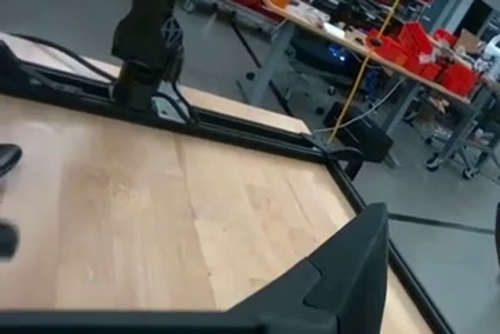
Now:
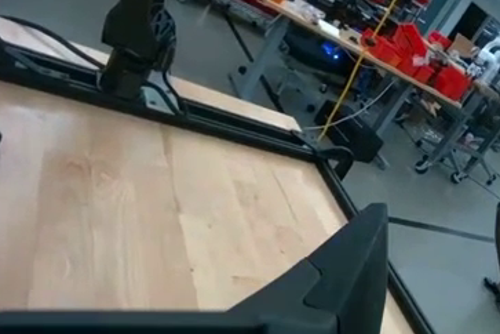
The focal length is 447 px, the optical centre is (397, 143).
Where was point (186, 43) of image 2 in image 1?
[193, 53]
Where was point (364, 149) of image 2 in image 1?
[374, 149]
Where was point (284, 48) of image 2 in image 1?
[291, 53]
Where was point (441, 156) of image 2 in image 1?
[451, 153]
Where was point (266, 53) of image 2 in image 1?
[273, 58]
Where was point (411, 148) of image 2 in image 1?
[421, 146]
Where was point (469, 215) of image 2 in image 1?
[481, 211]
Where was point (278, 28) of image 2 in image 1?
[284, 33]
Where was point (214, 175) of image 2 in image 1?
[226, 181]
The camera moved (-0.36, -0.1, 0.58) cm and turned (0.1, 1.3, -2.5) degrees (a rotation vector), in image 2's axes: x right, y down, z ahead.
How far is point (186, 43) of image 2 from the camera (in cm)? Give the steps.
In image 1: (193, 53)
Lens distortion: small
With the camera's turn undone = (193, 53) rotated by (-0.1, -1.3, 2.5) degrees = (185, 44)
Shift in x = 185 - 186 = -1 px, too small to triangulate
Depth ≈ 345.7 cm
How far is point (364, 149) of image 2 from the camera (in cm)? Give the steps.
In image 1: (374, 149)
Lens distortion: small
With the camera's turn undone = (374, 149) rotated by (-0.1, -1.3, 2.5) degrees = (364, 149)
Shift in x = 364 - 364 = 0 px, too small to triangulate
Depth ≈ 344.5 cm
